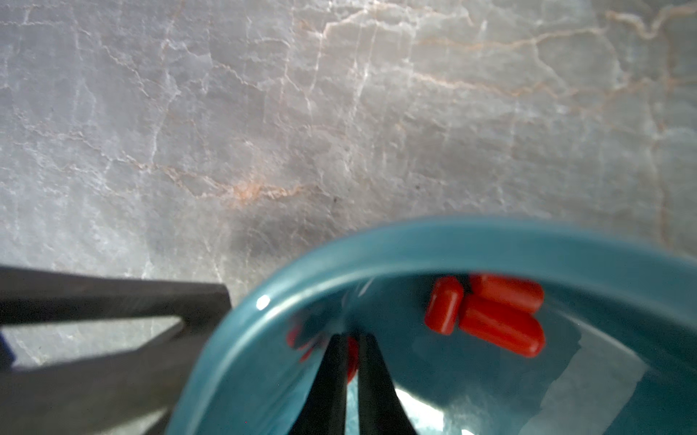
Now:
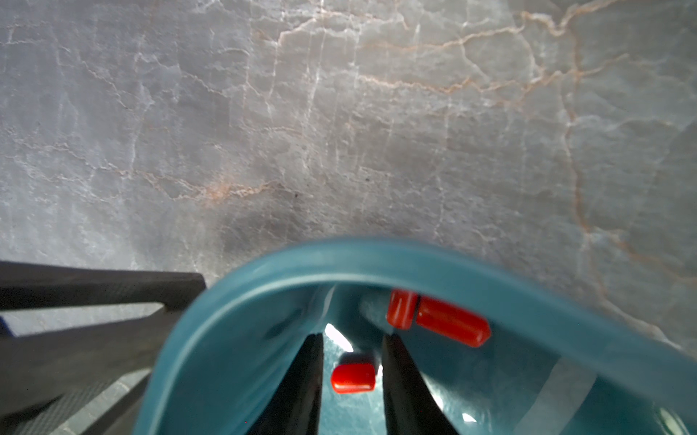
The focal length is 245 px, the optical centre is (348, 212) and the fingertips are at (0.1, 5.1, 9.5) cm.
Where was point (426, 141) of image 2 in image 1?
[488, 148]
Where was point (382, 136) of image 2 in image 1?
[436, 140]
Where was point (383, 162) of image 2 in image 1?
[437, 168]
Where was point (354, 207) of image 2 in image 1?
[400, 216]
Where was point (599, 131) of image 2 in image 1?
[692, 146]
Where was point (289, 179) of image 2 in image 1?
[328, 182]
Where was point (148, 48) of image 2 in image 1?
[177, 34]
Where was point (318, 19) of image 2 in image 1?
[370, 10]
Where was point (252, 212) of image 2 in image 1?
[284, 216]
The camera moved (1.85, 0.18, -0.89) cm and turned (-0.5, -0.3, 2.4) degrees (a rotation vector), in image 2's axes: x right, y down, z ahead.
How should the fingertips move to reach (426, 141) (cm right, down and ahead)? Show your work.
Same point in image 1: (488, 148)
Lens distortion: small
Corrected for the turn = (488, 148) rotated by (0.5, 0.3, -2.4) degrees = (487, 140)
Disparity in x = 487 - 426 = 61 px
Pixels from centre = 487 - 348 = 139 px
Depth = (focal length × move right - pixels from centre × move ahead) / disparity = (245 × 1.85 - 139 × (-0.89)) / 61 = (453.25 - (-123.71)) / 61 = 576.96 / 61 = 9.5 cm
Right of the camera = (x - centre x) × depth / focal length = (426 - 348) × 9.5 / 245 = 3.0 cm
Down from the camera = (y - centre y) × depth / focal length = (141 - 212) × 9.5 / 245 = -2.8 cm
From the fingertips = (right, down, depth) - fingertips = (3.0, -2.8, 9.5) - (0.1, 5.1, 9.5) = (2.9, -7.9, 0.0) cm
Between the fingers? no
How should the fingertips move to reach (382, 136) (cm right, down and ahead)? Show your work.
Same point in image 1: (436, 140)
Lens distortion: small
Corrected for the turn = (436, 140) rotated by (0.5, 0.3, -2.4) degrees = (435, 134)
Disparity in x = 435 - 382 = 53 px
Pixels from centre = 435 - 348 = 87 px
Depth = (focal length × move right - pixels from centre × move ahead) / disparity = (245 × 1.85 - 87 × (-0.89)) / 53 = (453.25 - (-77.43)) / 53 = 530.68 / 53 = 10.0 cm
Right of the camera ≈ 1.4 cm
Down from the camera ≈ -2.9 cm
From the fingertips = (right, down, depth) - fingertips = (1.4, -2.9, 10.0) - (0.1, 5.1, 9.5) = (1.3, -8.0, 0.5) cm
Between the fingers? no
